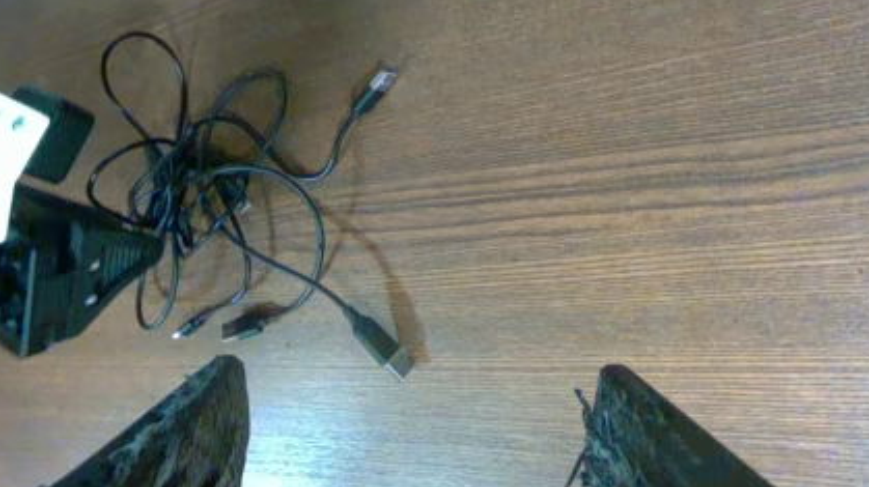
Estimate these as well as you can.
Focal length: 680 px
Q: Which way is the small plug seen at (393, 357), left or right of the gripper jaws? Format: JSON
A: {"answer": "left"}
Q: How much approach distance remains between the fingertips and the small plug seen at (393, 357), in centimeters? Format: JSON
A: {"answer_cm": 22.7}
